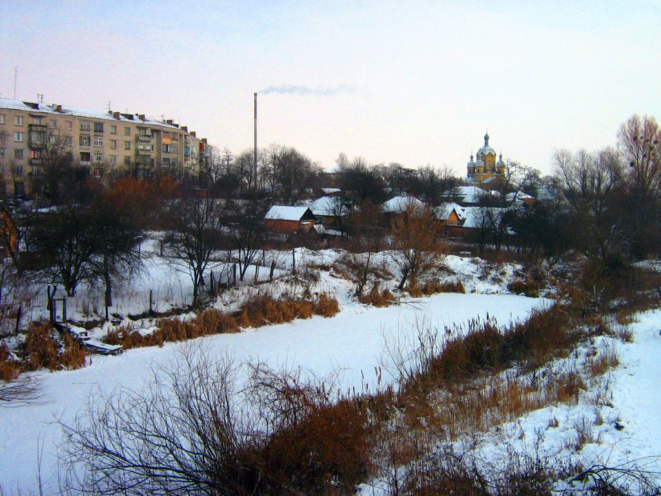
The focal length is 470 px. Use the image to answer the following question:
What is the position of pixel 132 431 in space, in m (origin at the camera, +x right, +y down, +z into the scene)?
(-2.12, 1.96, 5.02)

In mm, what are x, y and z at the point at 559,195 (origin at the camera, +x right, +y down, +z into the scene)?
(17410, -3991, 35594)

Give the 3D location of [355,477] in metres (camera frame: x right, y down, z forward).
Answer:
(0.28, 2.56, 5.24)

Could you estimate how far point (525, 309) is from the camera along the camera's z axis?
19.0 metres

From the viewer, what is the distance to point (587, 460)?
495 cm

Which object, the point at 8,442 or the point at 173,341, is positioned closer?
the point at 8,442

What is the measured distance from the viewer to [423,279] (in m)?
24.2

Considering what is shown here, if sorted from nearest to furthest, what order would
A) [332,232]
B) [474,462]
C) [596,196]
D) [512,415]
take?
[474,462]
[512,415]
[596,196]
[332,232]

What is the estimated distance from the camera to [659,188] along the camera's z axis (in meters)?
30.6

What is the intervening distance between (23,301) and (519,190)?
3291 cm

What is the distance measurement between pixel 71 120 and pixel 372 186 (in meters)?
29.9

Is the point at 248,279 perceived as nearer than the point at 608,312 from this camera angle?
No

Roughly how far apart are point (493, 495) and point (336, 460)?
1.60 metres

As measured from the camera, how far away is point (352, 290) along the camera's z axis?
20906 millimetres

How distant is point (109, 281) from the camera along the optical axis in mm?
14688

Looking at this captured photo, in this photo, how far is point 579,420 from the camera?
5.89 m

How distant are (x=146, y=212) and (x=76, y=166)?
17.8m

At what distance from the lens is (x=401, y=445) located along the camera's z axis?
19.1 ft

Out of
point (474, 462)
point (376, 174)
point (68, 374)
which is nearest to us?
point (474, 462)

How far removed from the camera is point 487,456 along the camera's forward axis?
5352 millimetres

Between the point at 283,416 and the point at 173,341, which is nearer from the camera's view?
the point at 283,416

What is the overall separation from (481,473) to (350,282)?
16.9 metres

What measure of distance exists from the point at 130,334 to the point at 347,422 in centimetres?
984
